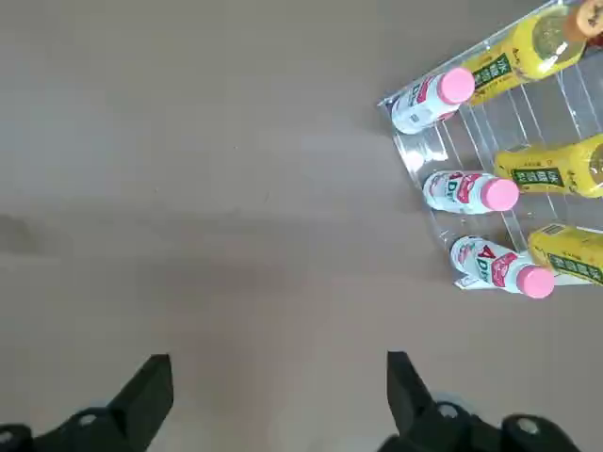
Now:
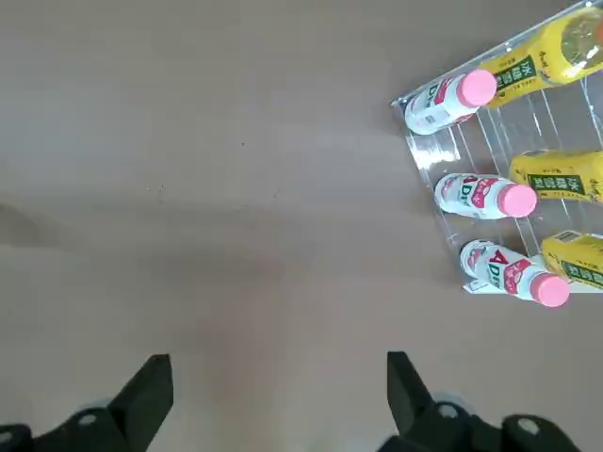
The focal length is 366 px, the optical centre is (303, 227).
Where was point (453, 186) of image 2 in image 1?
[440, 184]
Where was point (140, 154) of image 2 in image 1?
[133, 160]
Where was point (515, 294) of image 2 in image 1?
[503, 287]
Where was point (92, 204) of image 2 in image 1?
[87, 211]
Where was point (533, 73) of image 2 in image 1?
[509, 70]
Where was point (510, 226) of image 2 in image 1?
[498, 221]
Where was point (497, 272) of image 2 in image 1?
[485, 267]
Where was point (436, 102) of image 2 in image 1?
[419, 101]
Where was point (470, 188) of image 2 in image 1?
[456, 185]
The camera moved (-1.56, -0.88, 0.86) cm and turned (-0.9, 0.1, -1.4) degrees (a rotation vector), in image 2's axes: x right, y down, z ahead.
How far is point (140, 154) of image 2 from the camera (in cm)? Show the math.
Match in image 1: (133, 160)
Lens distortion: small
Corrected for the turn = (133, 160) rotated by (0.9, -0.1, 1.4) degrees = (133, 150)
Parallax in x = 133 - 140 = -7 px, too small to triangulate
Depth by eye: about 61.0 cm
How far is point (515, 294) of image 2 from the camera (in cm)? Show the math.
Match in image 1: (503, 287)
Lens distortion: small
Corrected for the turn = (503, 287) rotated by (0.9, -0.1, 1.4) degrees = (500, 286)
Parallax in x = 500 - 515 = -15 px
Pixels from centre = 500 - 303 = 197 px
Depth = (focal length * move right - pixels from centre * move ahead) / parallax = (366 * (-1.56) - 197 * 0.86) / (-15) = (-570.96 - 169.42) / (-15) = -740.38 / (-15) = 49.4 cm
